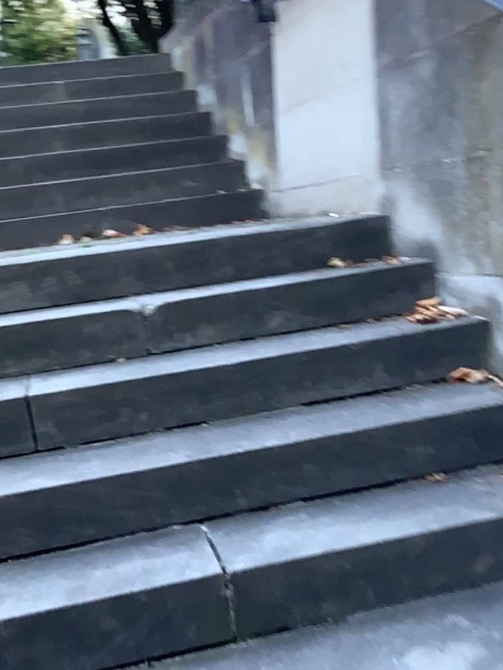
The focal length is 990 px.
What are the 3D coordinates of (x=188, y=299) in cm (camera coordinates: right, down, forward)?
(-18, -10, 288)

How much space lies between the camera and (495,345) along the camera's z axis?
2626 millimetres

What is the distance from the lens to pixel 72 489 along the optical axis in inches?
84.9

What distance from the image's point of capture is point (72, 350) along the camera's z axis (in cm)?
274

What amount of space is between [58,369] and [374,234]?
1.12 meters

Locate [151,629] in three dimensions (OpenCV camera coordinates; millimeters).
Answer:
(-190, 560, 1868)

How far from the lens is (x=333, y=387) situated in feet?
8.43

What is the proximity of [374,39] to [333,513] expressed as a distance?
180 cm

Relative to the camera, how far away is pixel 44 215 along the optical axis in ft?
14.8

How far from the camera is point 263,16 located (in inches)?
184

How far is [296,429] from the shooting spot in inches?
91.0

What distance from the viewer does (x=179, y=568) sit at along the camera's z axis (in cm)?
194

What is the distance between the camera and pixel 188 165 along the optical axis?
5.04 meters

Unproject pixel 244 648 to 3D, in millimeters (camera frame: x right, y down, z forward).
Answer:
(-14, 606, 1890)
